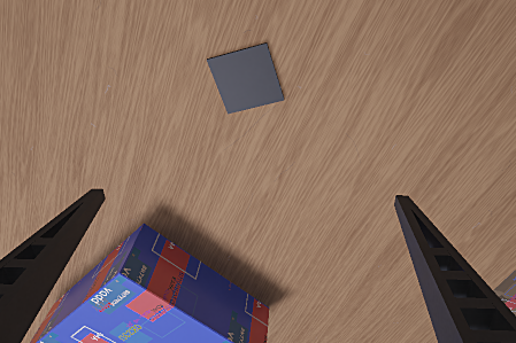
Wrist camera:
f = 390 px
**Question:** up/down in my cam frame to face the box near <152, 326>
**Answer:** Down.

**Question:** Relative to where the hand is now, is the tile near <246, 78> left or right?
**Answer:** Left.

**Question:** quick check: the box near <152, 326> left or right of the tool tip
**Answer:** Left.

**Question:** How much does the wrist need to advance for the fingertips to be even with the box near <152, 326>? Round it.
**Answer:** 12 centimetres.

